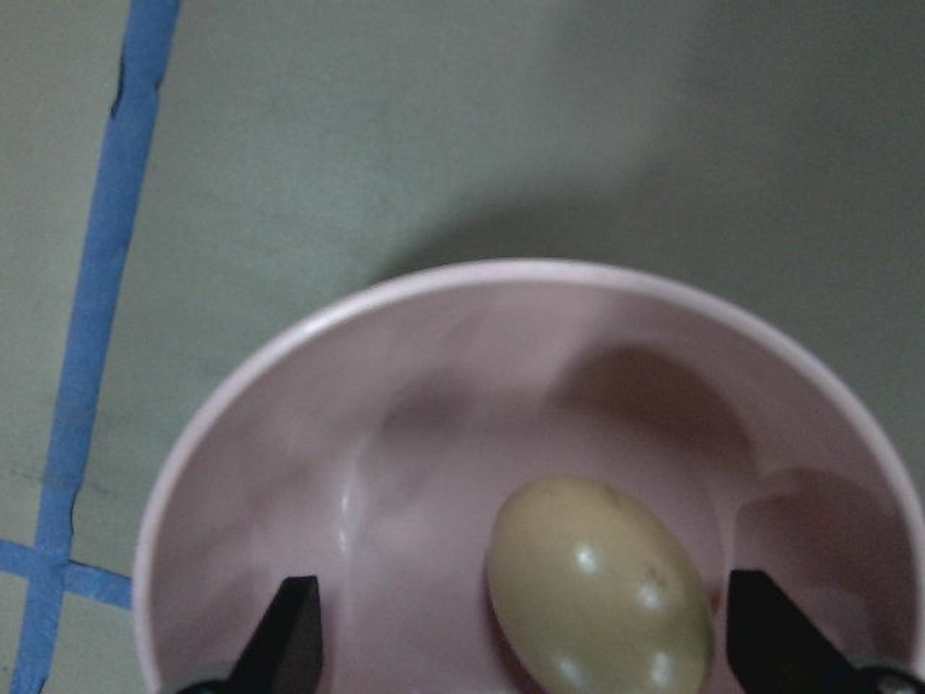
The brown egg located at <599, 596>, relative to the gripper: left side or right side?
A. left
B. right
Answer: B
